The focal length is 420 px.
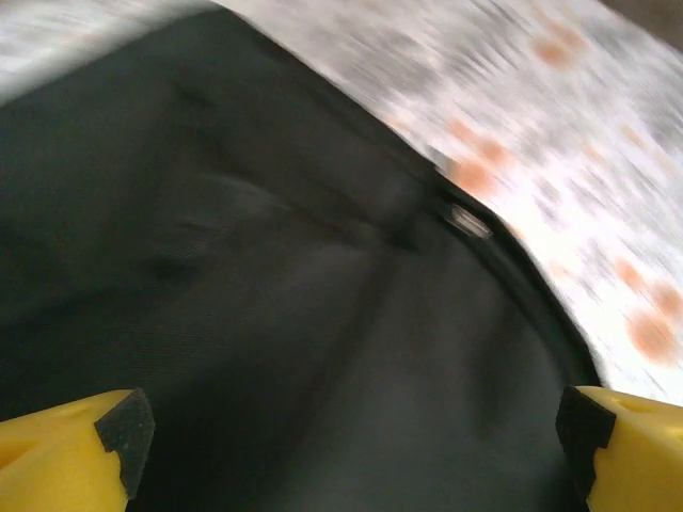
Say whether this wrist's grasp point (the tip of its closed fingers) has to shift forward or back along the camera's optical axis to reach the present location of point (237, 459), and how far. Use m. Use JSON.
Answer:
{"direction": "forward", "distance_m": 0.103}

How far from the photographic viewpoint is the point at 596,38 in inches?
19.26

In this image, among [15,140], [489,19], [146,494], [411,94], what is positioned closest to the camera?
[146,494]

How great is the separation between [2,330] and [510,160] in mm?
404

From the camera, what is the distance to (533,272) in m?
0.234

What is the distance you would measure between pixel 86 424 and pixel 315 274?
6.75 inches

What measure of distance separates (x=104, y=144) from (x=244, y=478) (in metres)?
0.205

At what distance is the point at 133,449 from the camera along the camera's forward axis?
0.291 feet

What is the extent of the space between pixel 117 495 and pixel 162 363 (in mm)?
134

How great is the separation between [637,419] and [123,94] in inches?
12.02

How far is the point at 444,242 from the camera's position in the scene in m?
0.257

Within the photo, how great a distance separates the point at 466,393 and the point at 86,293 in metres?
0.208

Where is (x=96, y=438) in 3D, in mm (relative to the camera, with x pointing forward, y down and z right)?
(77, 34, -46)

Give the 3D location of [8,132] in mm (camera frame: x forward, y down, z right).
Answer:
(241, -73, -197)

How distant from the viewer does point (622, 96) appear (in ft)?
1.486

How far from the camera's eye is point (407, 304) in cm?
24.0

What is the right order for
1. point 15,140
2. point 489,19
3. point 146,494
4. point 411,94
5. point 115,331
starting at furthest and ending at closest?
point 489,19 > point 411,94 > point 15,140 > point 115,331 > point 146,494

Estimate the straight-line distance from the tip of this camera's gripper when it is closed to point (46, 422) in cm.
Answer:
6.0

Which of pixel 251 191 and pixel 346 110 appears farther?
pixel 346 110

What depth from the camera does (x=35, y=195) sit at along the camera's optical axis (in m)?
0.231

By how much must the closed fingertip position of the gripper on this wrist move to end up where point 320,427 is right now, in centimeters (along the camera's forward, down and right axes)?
(11.6, 5.2, -1.4)

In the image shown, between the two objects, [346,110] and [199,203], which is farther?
[346,110]

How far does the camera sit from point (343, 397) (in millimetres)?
220

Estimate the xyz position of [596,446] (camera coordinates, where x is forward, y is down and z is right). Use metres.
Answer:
(0.080, 0.037, 0.049)

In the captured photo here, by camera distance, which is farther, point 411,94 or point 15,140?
point 411,94

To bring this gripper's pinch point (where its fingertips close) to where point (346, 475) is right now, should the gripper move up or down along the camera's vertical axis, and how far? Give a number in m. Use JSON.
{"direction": "down", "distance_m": 0.073}

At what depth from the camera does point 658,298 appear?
353 mm
